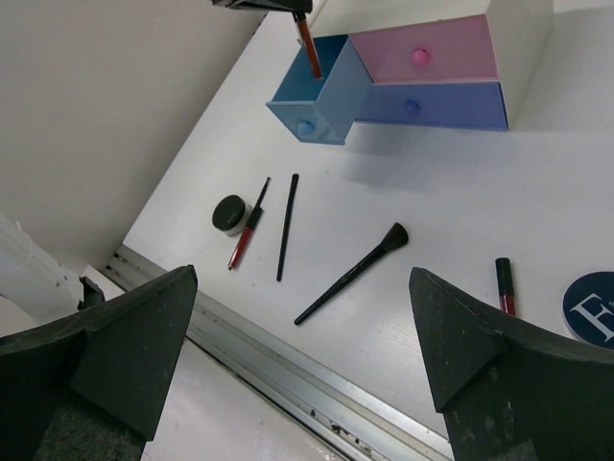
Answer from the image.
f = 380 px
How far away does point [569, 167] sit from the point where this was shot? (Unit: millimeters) 381 mm
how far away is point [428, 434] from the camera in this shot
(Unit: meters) 0.342 m
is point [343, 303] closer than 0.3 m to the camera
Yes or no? no
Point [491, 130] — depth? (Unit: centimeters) 44.6 cm
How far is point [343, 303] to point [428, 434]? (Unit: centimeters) 16.2 cm
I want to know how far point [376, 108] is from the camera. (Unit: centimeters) 51.5 cm
